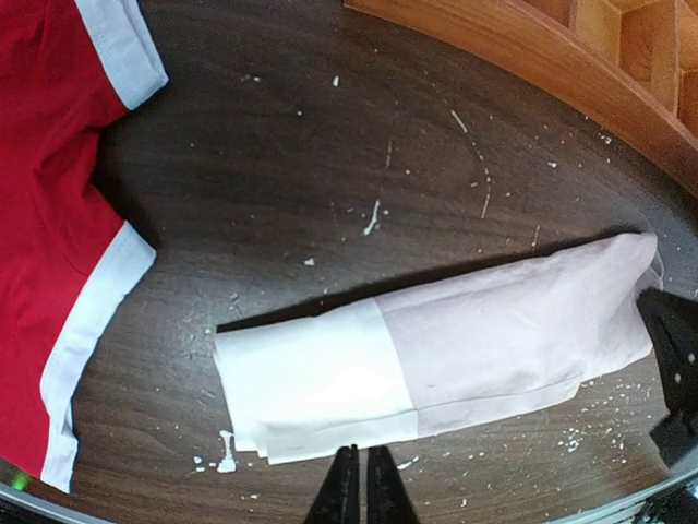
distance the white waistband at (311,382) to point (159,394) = 8.1 cm
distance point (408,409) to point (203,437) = 11.0 cm
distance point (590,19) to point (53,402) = 37.1 cm
